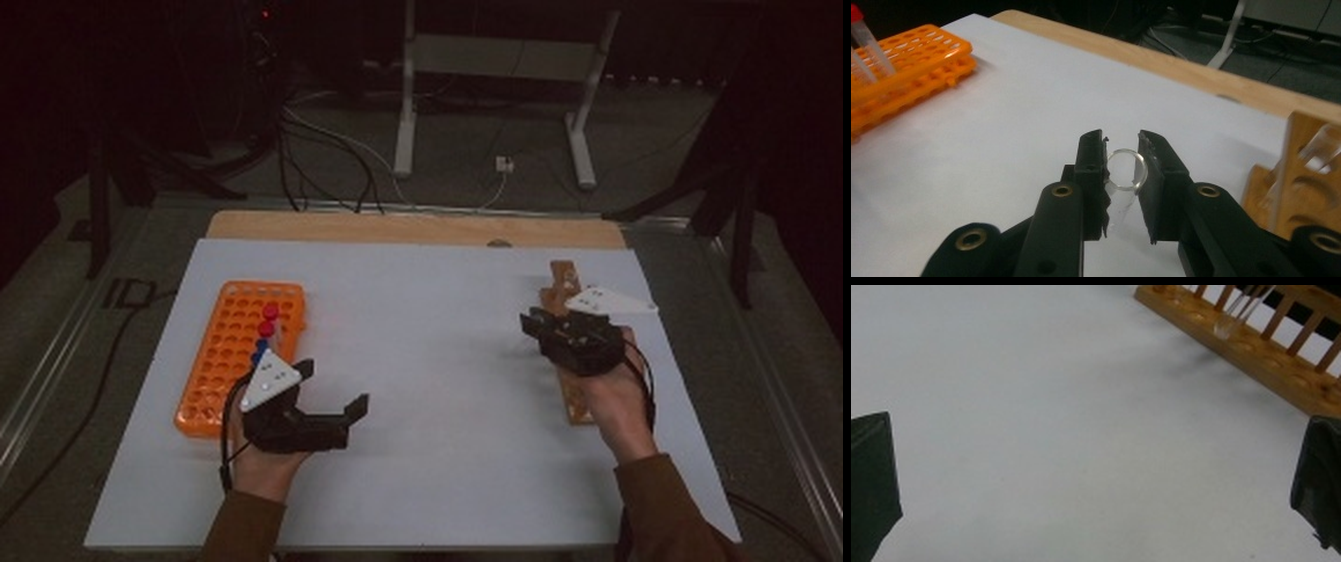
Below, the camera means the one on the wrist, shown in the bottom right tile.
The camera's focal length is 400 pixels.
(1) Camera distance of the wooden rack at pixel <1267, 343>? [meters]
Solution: 0.43 m.
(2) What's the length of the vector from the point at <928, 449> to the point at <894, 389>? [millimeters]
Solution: 57 mm.
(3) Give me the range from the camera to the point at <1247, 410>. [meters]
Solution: 0.35 m.
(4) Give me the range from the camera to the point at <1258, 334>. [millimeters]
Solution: 441 mm.
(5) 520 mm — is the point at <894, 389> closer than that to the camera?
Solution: Yep.
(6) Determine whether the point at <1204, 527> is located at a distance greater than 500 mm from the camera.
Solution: Nope.
